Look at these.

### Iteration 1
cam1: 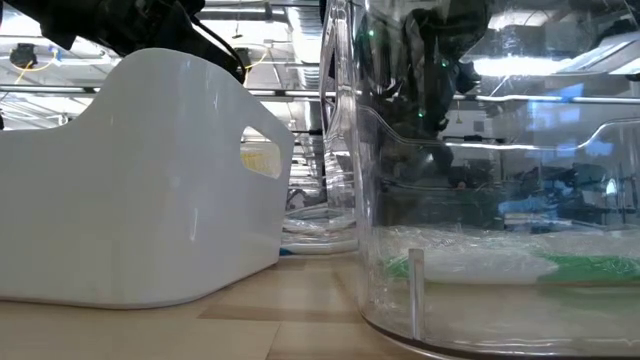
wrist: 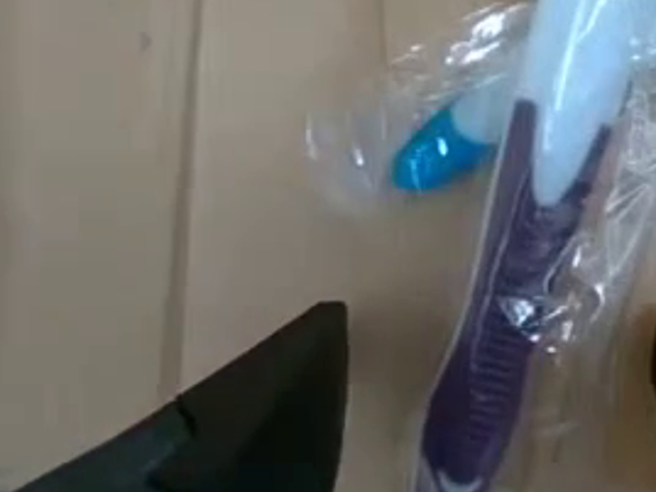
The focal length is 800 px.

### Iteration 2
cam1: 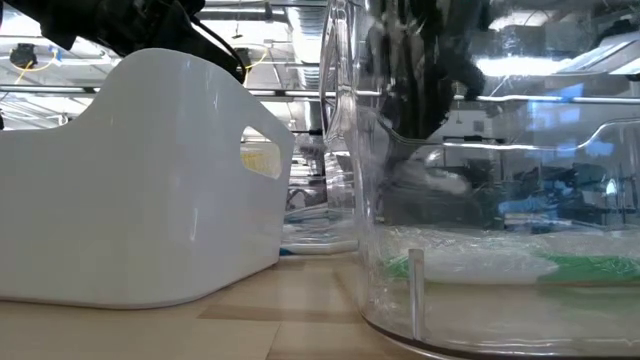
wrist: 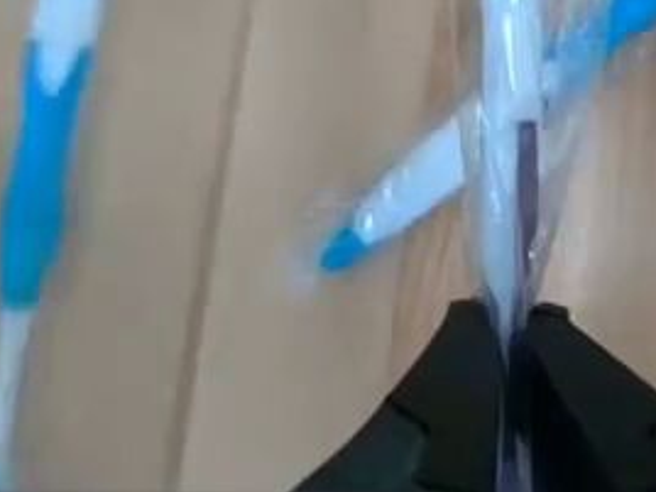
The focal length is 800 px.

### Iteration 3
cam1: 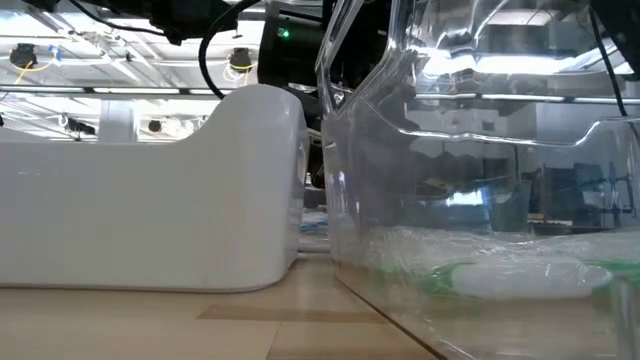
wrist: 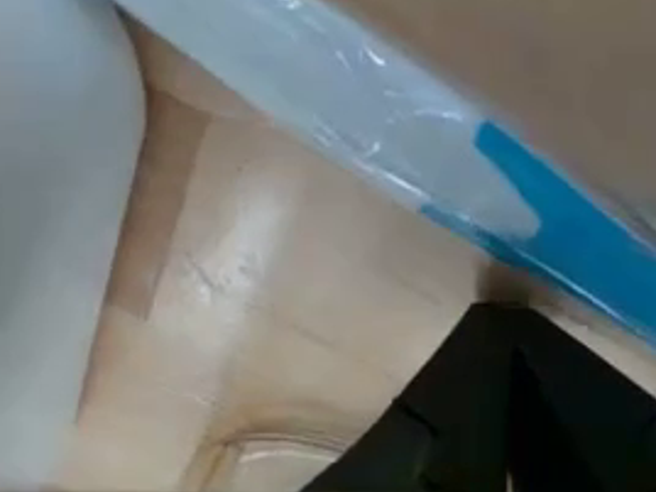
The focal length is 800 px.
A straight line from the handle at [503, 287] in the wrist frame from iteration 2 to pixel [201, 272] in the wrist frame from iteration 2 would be ten centimetres long.
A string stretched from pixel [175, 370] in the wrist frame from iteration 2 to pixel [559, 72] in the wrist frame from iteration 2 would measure eleven centimetres.
